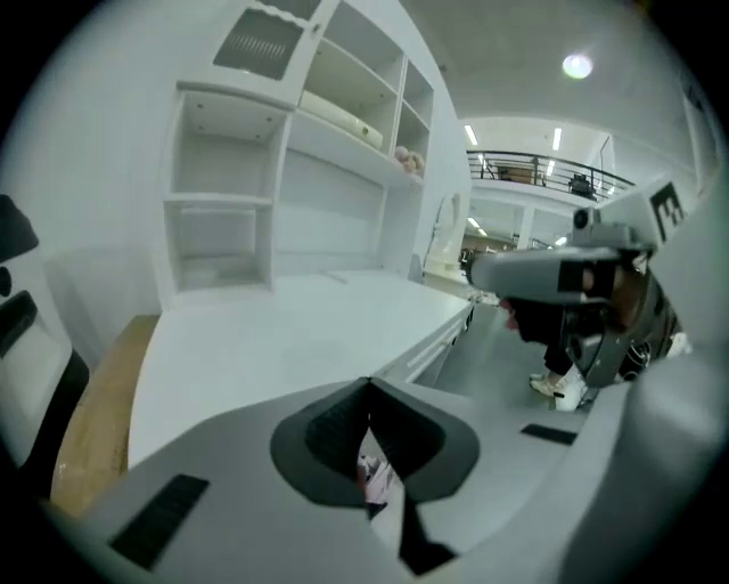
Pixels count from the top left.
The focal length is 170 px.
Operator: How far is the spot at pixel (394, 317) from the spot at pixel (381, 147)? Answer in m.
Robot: Approximately 0.643 meters
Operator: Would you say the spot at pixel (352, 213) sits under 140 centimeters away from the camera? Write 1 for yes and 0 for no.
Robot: 1
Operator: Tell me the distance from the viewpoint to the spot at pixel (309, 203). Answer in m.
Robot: Approximately 0.659 meters
